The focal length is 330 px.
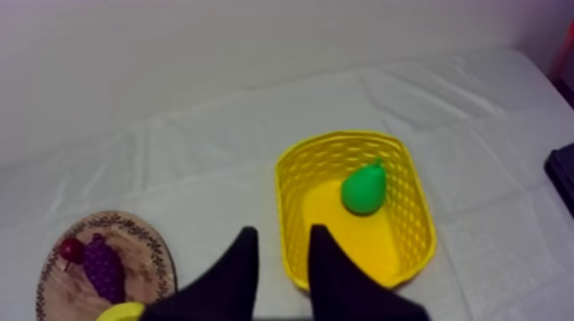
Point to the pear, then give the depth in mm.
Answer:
[364,189], 448 mm

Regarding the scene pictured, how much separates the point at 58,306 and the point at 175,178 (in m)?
0.326

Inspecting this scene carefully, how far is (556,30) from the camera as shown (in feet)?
2.212

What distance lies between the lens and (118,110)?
62.9 cm

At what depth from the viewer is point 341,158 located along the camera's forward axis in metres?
0.484

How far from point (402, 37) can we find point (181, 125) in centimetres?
49.1

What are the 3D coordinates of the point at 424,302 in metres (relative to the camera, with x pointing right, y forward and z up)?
(0.172, 0.395, -0.190)

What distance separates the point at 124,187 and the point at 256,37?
0.375m

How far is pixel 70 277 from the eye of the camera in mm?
460

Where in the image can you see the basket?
[295, 239]

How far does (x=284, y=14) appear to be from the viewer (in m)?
0.560

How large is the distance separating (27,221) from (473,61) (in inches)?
41.76

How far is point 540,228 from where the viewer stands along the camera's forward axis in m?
0.426

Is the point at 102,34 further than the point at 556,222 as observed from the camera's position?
Yes

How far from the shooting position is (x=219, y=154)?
580 mm

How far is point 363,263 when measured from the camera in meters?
0.434

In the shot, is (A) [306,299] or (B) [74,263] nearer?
(A) [306,299]

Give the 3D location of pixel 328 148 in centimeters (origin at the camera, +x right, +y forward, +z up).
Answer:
(4.5, 46.4, 1.9)

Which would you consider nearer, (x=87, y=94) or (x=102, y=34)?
(x=102, y=34)
